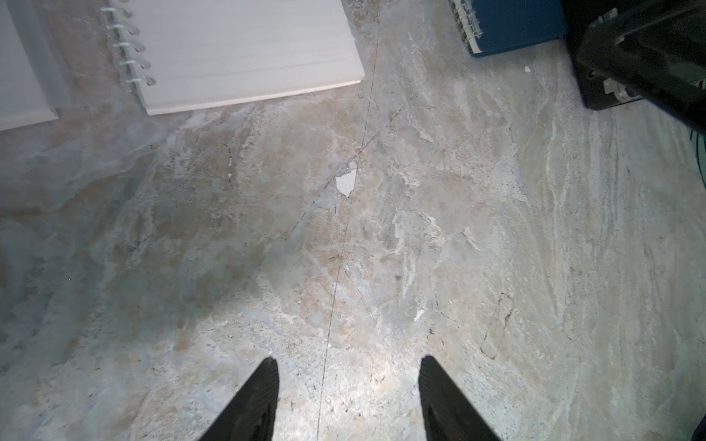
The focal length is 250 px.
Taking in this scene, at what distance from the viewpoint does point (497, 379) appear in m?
0.213

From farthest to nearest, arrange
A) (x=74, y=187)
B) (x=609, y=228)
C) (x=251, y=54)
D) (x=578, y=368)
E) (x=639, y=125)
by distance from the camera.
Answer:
1. (x=639, y=125)
2. (x=609, y=228)
3. (x=578, y=368)
4. (x=251, y=54)
5. (x=74, y=187)

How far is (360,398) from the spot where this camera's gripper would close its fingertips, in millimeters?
102

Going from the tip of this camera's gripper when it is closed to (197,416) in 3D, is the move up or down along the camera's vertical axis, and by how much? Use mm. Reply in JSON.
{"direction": "down", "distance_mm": 55}

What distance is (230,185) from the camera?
16.1 cm

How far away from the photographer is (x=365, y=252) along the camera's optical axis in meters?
0.186

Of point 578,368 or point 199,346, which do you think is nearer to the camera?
point 199,346

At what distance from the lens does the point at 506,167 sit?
24.1 cm

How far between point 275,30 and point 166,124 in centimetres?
9.8

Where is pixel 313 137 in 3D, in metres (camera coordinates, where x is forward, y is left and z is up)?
(0.182, 0.026, 0.060)

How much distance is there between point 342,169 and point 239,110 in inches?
3.13

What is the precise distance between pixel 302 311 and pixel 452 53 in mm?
252

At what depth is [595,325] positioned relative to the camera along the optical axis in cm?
26.1

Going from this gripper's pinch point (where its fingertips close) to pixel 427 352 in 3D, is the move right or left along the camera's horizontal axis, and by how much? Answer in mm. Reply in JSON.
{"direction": "right", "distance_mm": 61}

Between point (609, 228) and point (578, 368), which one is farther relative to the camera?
point (609, 228)

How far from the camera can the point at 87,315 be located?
0.440 feet

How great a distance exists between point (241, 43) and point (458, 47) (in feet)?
0.640

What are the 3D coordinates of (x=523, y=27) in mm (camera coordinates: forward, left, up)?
(261, -185, 195)

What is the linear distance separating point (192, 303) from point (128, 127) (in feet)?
0.346

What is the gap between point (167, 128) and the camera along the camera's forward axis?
0.503 feet

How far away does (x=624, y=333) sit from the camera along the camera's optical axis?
276mm

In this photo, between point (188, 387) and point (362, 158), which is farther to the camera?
point (362, 158)

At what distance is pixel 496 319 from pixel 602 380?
0.518ft

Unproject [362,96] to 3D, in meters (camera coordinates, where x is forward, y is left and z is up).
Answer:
(0.198, -0.011, 0.096)

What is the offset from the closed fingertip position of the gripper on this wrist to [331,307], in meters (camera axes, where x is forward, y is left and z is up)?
(0.079, 0.012, -0.004)

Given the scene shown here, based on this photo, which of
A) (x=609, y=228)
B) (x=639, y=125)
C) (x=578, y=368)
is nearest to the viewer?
(x=578, y=368)

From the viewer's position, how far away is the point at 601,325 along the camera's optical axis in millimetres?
264
